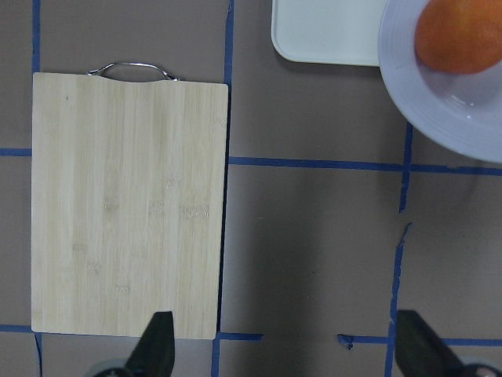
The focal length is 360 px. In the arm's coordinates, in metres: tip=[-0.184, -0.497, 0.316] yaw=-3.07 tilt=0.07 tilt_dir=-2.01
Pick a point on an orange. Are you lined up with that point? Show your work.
Orange: at (459, 31)
Spot straight below the gripper: (255, 221)
Gap right in the picture ≈ 0.173 m
Gap up in the picture ≈ 0.183 m
Picture right, in the arm's axes = (cos(yaw), sin(yaw)) = (cos(-3.07), sin(-3.07)) = (-0.997, -0.072)
Picture up, in the arm's axes = (-sin(yaw), cos(yaw)) = (0.072, -0.997)
Move = gap right · picture right + gap up · picture up = 0.173 · (-0.997, -0.072) + 0.183 · (0.072, -0.997) = (-0.159, -0.195) m
New position = tip + move = (-0.184, -0.497) + (-0.159, -0.195) = (-0.343, -0.692) m
Length of the move = √((-0.159)² + (-0.195)²) = 0.252 m
Lined up (within 0.02 m)? 0.252 ≥ 0.02, so no
